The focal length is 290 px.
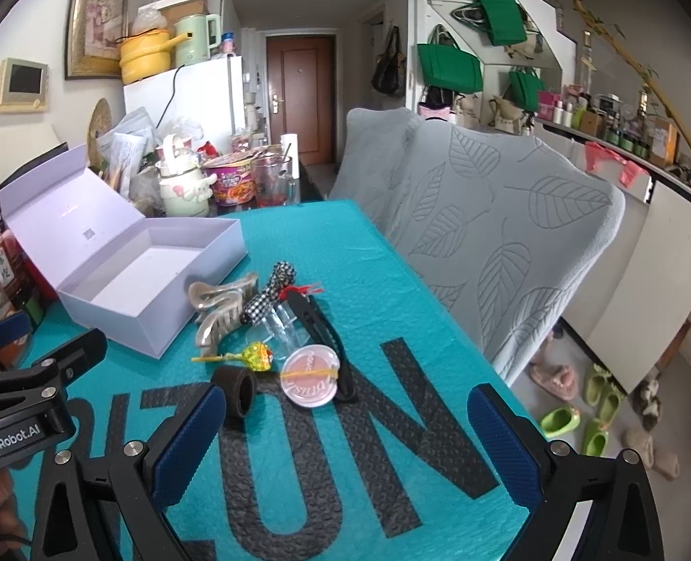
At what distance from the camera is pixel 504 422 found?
75 mm

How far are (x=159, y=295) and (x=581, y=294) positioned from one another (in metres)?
1.67

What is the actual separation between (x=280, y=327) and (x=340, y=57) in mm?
4042

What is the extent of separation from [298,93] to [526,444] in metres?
4.25

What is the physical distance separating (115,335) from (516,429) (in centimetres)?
37.9

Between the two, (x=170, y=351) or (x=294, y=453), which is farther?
(x=170, y=351)

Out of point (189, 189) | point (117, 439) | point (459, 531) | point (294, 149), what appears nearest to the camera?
point (459, 531)

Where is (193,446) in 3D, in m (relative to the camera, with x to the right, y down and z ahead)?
(-0.049, 0.052, 0.073)

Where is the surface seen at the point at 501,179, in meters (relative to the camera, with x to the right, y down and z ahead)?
(0.258, -0.171, 0.419)

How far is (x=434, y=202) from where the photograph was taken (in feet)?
1.73

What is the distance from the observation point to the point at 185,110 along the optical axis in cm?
88.2

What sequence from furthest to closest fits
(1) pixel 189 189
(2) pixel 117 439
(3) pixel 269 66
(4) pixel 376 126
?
(3) pixel 269 66 → (4) pixel 376 126 → (1) pixel 189 189 → (2) pixel 117 439

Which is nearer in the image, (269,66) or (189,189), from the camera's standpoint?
(189,189)

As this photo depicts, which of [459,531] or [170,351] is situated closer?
[459,531]

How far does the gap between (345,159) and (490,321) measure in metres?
0.85

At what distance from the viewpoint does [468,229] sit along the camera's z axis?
459 millimetres

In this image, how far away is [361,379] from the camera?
248 millimetres

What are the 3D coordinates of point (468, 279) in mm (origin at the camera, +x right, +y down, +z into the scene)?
(198, -4, 444)

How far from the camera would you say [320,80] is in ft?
10.92

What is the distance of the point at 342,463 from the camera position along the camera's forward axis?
18.2 centimetres

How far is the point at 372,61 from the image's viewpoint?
2.43 m

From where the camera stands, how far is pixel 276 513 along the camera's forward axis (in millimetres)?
148

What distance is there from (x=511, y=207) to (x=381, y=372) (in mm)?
333
